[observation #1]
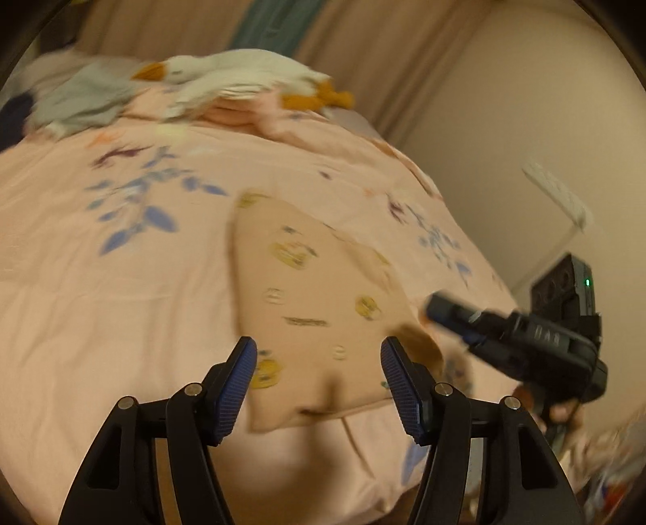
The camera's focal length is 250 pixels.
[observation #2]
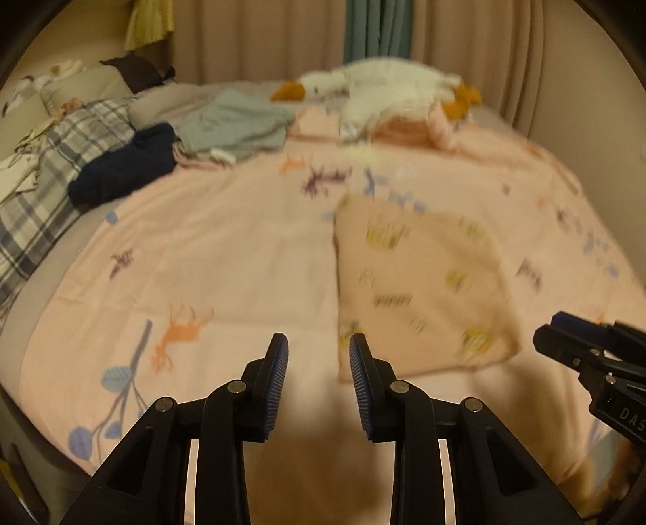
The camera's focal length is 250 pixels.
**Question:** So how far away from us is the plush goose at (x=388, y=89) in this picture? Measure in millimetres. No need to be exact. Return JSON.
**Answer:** {"value_mm": 491}

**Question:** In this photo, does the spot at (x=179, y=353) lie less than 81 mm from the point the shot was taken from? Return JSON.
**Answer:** {"value": false}

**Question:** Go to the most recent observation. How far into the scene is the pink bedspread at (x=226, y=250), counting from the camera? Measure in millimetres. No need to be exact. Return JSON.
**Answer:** {"value_mm": 269}

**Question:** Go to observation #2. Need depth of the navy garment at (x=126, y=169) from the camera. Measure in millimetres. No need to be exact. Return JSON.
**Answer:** {"value_mm": 367}

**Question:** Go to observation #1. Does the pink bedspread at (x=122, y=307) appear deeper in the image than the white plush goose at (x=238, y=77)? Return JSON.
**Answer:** {"value": false}

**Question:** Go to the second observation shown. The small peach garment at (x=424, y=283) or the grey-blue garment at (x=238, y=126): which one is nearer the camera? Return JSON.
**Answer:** {"value": "small peach garment"}

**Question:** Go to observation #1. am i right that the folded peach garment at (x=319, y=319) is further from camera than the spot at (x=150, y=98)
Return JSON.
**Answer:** {"value": false}

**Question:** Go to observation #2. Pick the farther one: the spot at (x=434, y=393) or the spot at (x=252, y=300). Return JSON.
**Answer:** {"value": "spot at (x=252, y=300)"}

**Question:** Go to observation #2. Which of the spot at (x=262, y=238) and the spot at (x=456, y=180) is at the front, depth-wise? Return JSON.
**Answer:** {"value": "spot at (x=262, y=238)"}

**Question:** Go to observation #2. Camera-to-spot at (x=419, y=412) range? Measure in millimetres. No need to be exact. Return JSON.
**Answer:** {"value_mm": 62}

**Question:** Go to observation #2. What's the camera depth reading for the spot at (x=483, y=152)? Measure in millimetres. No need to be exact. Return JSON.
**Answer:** {"value_mm": 521}

